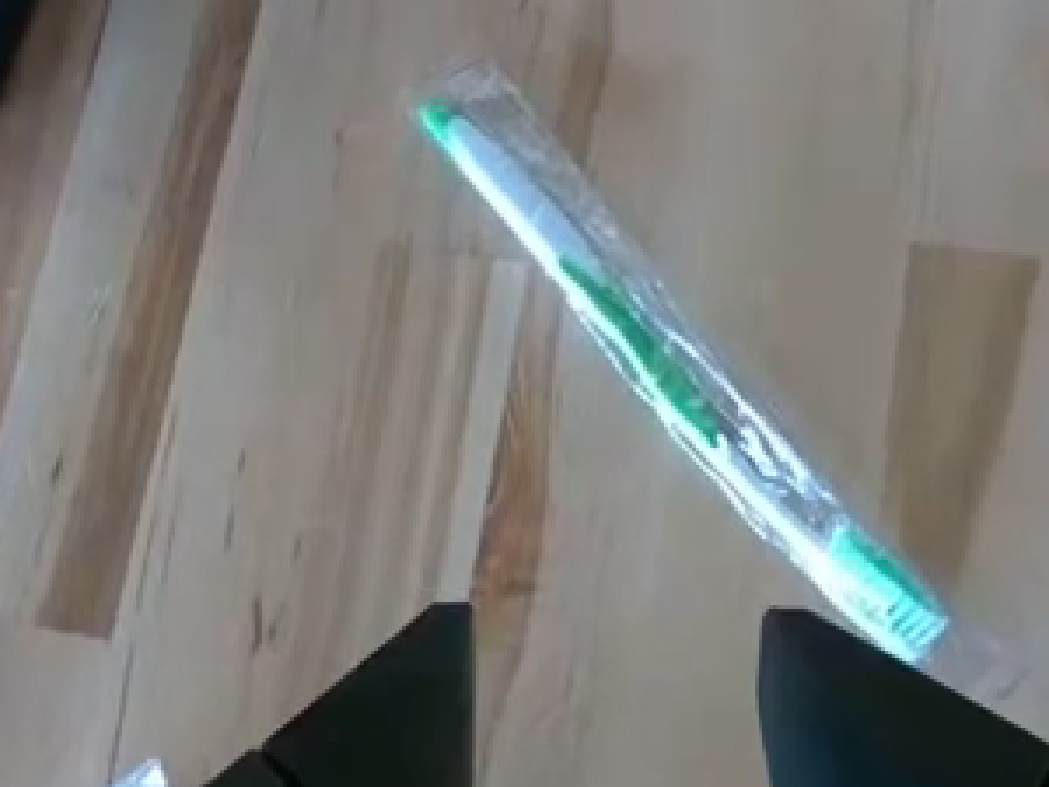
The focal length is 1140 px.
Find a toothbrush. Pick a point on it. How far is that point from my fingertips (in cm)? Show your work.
Where the fingertips would meet: pixel (608, 670), depth ≈ 11.0 cm
Toothbrush: pixel (540, 194), depth ≈ 29.0 cm
Forward = object depth − fingertip depth = 29.0 − 11.0 = 18.0 cm
Right of the fingertips ≈ -0.1 cm
Down from the fingertips ≈ -9.0 cm
Total distance = √(forward² + right² + down²) = √(18.0² + (-0.1)² + (-9.0)²) = 20.1 cm
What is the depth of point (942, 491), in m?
0.269
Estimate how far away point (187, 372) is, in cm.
29.5
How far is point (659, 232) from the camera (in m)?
0.289
